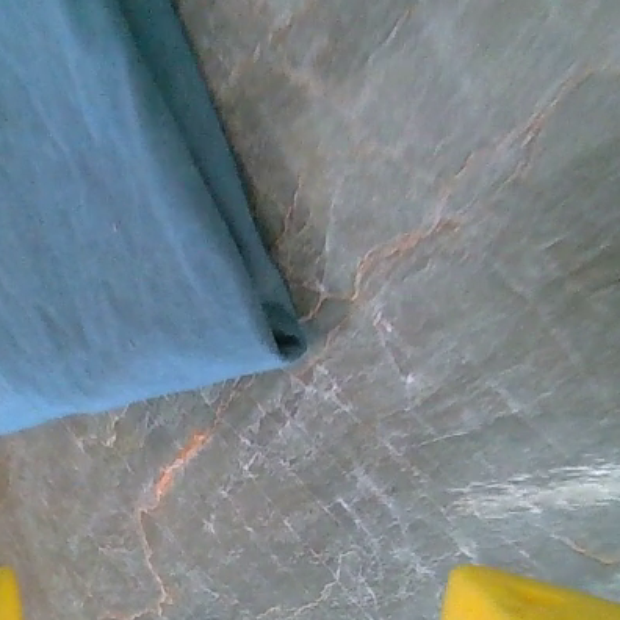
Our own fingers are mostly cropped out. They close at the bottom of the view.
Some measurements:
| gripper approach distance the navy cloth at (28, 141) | 0.139 m |
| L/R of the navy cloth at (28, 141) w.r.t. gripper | Left |
